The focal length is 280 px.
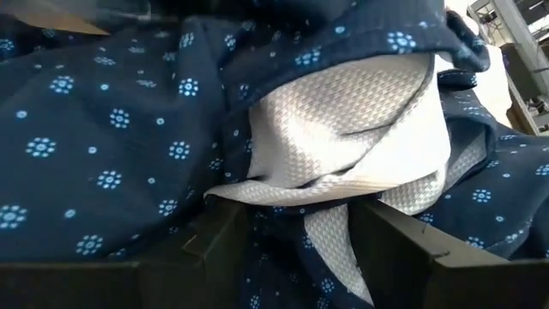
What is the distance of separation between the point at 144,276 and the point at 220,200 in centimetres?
5.5

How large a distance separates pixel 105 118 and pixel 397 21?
0.087 metres

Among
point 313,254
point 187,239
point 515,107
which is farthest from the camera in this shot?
point 515,107

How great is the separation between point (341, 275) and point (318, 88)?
0.062 m

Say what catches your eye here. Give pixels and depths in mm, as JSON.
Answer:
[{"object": "white waffle-textured cloth", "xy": [360, 129], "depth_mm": 85}]

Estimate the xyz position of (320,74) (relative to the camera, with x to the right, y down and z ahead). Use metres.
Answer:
(0.014, -0.023, 0.080)

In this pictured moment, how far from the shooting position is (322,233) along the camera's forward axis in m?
0.094

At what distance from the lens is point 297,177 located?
0.274 ft

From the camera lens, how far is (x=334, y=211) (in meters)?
0.095

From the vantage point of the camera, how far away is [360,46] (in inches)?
2.91

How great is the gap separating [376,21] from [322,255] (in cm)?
7.3

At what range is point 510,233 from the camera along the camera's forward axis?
92mm

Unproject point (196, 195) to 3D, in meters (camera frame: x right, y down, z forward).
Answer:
(-0.024, 0.013, 0.089)

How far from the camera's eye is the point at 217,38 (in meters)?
0.093

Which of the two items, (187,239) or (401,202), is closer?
(187,239)

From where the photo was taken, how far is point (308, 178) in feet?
0.273

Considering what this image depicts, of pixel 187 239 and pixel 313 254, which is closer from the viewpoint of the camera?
pixel 187 239

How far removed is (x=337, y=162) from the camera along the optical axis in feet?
0.274
